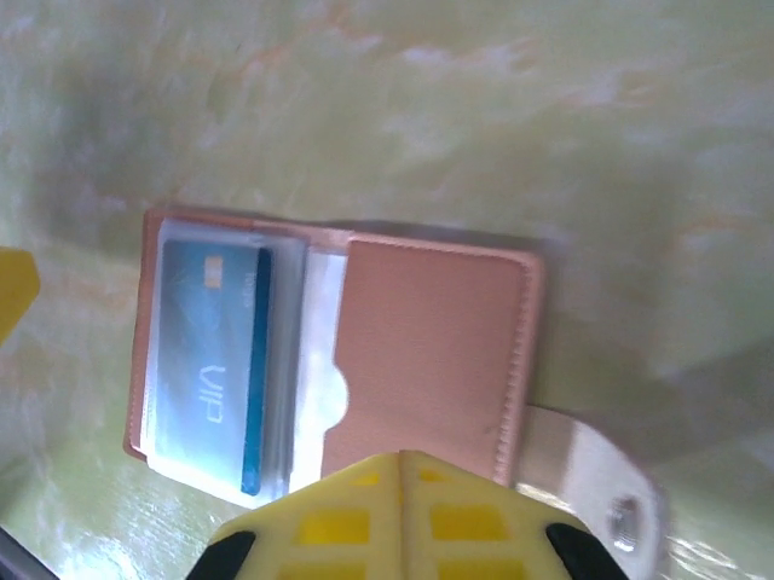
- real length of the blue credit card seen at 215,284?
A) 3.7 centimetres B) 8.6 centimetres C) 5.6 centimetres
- B) 8.6 centimetres
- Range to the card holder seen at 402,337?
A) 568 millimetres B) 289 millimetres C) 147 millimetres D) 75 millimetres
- C) 147 millimetres
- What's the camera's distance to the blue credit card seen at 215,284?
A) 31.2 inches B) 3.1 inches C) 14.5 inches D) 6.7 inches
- D) 6.7 inches
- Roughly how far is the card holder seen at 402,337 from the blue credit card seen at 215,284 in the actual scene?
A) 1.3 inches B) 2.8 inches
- B) 2.8 inches
